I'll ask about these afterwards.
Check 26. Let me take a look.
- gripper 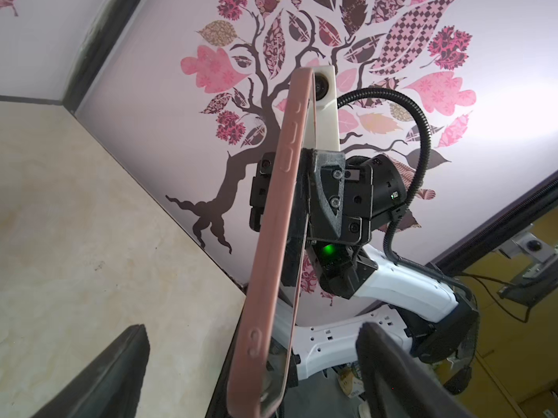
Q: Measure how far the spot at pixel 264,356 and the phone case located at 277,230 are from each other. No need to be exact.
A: 4 cm
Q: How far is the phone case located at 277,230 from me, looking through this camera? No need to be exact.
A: 10 cm
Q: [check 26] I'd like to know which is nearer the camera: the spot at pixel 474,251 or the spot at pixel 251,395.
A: the spot at pixel 251,395
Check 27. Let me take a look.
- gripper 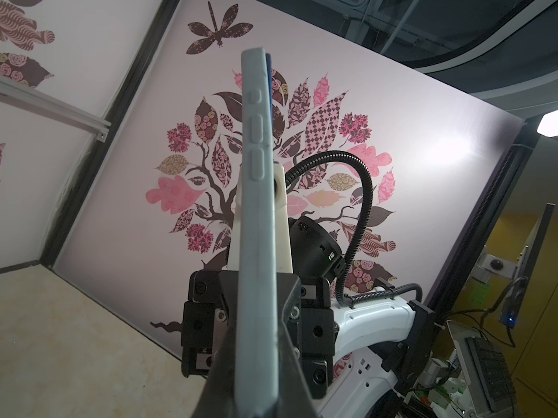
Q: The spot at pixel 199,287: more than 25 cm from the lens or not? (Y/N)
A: N
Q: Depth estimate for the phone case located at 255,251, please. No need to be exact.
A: 7 cm
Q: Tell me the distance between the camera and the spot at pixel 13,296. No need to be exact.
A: 56 cm
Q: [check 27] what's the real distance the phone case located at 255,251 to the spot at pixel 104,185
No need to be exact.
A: 89 cm
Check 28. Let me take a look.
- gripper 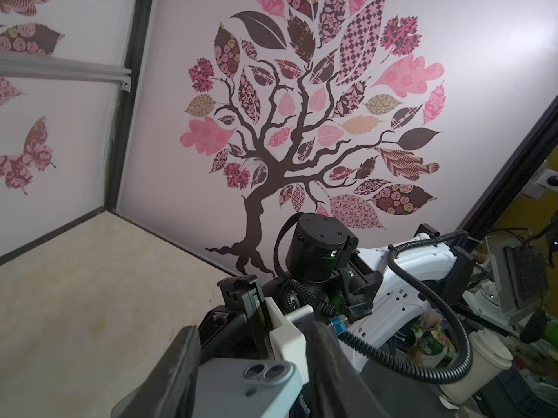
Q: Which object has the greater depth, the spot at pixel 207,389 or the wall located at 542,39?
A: the wall located at 542,39
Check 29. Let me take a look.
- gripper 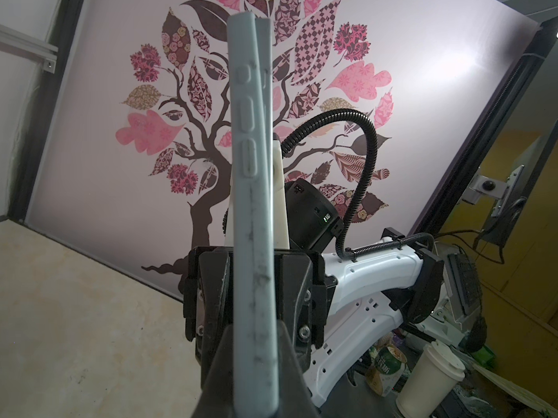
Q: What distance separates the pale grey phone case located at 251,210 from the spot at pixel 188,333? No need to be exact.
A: 16 cm
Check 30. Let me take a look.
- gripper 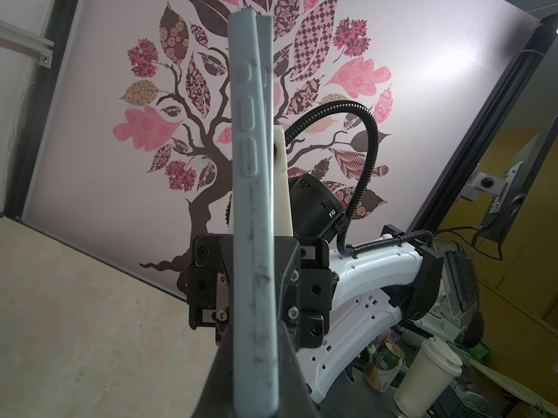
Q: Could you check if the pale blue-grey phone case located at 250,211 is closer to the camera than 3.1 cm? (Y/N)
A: N
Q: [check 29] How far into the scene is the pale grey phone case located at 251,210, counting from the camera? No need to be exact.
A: 6 cm
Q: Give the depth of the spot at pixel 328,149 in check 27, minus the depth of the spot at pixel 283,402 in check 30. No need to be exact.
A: 68 cm
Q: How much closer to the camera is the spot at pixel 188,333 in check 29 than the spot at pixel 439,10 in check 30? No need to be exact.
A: 43 cm
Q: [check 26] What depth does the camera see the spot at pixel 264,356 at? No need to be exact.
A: 8 cm
